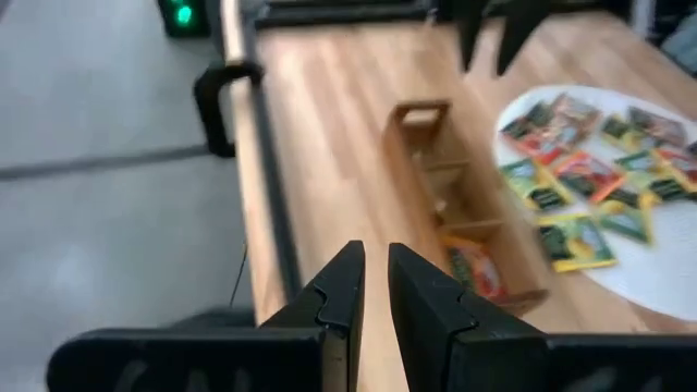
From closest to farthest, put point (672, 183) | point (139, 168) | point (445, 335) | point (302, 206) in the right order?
point (445, 335) → point (302, 206) → point (672, 183) → point (139, 168)

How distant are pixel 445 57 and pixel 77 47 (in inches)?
84.39

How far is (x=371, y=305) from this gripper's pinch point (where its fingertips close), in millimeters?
240

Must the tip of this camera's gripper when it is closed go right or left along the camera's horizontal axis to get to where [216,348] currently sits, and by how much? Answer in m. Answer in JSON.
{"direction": "left", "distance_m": 0.023}

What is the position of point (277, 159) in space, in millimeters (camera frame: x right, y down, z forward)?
(-88, -47, 419)

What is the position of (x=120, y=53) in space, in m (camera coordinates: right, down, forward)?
(-1.229, -0.773, 1.857)

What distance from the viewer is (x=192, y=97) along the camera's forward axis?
66.95 inches

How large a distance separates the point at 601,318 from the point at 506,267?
0.11 meters

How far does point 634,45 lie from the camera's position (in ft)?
2.16

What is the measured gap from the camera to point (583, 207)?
418mm

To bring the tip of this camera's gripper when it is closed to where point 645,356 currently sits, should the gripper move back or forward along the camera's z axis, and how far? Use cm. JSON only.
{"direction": "back", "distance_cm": 7.4}

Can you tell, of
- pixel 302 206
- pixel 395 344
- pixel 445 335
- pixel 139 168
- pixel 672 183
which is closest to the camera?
pixel 445 335

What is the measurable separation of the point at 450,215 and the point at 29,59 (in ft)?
7.66

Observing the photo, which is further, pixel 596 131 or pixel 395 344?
pixel 596 131

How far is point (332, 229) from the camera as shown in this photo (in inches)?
14.97

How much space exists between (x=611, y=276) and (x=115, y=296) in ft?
4.25

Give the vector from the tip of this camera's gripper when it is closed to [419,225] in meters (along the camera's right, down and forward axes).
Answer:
(0.061, 0.009, 0.254)

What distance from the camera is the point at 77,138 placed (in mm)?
1500

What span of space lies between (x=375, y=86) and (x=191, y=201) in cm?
106.8

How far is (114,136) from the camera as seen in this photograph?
152.0 centimetres

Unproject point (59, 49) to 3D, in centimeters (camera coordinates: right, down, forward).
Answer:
(-153.9, -78.9, 184.0)

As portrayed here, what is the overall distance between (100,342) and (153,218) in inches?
57.19

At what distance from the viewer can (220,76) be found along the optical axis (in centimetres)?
45.1

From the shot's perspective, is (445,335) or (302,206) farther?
(302,206)

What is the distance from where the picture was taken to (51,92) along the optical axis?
165.1 cm

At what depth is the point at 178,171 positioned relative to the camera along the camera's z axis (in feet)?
4.71

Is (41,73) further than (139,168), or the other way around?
(41,73)
